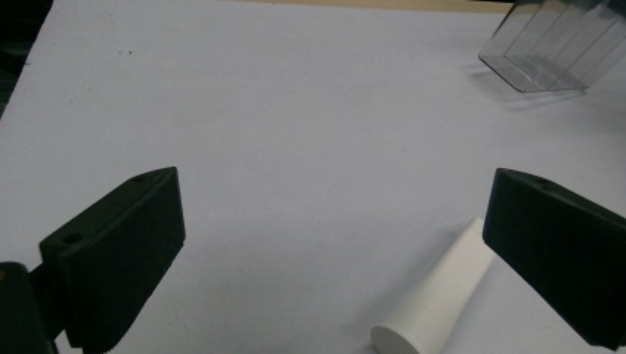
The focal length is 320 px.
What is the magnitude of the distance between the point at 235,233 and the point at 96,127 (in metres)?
0.117

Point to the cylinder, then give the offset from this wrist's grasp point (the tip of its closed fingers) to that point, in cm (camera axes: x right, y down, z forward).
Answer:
[434,300], offset (4.4, 5.2, 2.9)

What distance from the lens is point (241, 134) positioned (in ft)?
0.714

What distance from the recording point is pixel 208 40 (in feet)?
0.932

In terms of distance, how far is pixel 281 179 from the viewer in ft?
0.655

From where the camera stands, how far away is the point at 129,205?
0.069m

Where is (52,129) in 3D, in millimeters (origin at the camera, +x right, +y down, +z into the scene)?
(-160, -30, 194)

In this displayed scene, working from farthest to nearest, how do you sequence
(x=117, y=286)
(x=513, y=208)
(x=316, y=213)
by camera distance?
(x=316, y=213) > (x=513, y=208) > (x=117, y=286)

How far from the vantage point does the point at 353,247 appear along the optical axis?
0.178 meters

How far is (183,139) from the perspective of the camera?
0.206 m

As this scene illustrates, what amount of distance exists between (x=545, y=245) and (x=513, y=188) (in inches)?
0.63

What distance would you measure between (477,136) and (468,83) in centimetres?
8.1

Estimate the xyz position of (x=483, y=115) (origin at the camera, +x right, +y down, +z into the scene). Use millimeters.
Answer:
(150, -54, 282)

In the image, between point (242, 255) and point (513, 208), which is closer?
point (513, 208)

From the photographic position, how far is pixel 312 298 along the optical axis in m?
0.156

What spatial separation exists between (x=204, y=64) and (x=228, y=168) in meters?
0.114

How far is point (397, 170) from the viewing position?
22.1 centimetres
